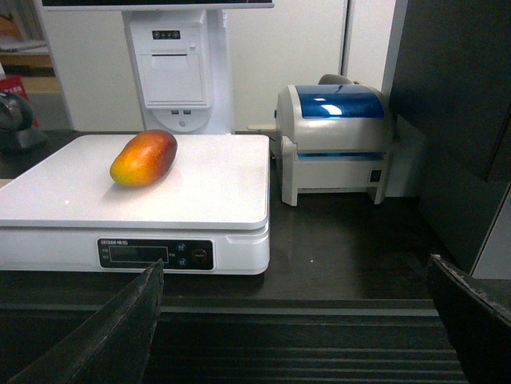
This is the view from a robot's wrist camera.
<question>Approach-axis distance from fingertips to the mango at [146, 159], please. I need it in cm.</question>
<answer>28.7 cm</answer>
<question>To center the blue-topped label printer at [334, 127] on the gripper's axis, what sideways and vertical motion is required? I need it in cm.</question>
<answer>right by 9.2 cm and down by 7.8 cm</answer>
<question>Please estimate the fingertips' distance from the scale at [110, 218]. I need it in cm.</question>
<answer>31.0 cm</answer>
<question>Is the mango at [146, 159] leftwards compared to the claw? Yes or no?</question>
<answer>yes</answer>
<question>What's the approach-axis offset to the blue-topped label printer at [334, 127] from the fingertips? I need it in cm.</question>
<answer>39.4 cm</answer>
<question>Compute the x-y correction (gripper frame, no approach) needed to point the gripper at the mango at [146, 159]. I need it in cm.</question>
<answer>left by 15.4 cm and down by 8.6 cm</answer>
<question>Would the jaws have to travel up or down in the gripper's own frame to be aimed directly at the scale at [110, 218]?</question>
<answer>down</answer>
